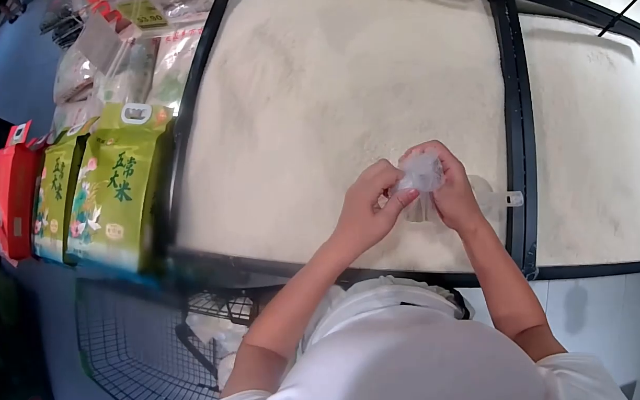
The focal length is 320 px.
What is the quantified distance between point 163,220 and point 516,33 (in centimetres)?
97.9

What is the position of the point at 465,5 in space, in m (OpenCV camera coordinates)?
(0.377, -0.540, 0.698)

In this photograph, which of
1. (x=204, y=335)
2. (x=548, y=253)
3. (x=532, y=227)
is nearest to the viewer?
(x=532, y=227)

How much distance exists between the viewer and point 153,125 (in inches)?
27.90

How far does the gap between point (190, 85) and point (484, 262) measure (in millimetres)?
748

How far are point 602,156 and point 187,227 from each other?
1.05 meters

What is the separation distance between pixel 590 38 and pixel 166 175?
1.26m

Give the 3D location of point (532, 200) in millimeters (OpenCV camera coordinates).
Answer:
(444, 3, 574)

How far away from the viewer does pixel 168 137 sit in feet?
2.30

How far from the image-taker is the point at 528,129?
23.38 inches

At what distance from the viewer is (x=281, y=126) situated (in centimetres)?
68.7

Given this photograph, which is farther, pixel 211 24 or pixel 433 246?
pixel 211 24

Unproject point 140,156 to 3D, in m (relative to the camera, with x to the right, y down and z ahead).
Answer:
(-0.420, -0.095, 0.659)

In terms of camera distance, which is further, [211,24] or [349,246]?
[211,24]

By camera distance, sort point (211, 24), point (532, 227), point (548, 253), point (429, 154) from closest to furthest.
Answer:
point (429, 154) → point (532, 227) → point (548, 253) → point (211, 24)

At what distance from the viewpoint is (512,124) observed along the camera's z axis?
1.980ft

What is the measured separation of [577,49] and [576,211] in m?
0.49

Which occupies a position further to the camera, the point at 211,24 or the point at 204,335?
the point at 204,335

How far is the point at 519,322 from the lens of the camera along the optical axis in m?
0.37

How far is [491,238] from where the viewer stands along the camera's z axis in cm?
38.8

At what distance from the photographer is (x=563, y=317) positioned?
1.26 meters

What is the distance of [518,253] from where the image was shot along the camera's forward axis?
57.2 cm

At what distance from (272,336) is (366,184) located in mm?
230
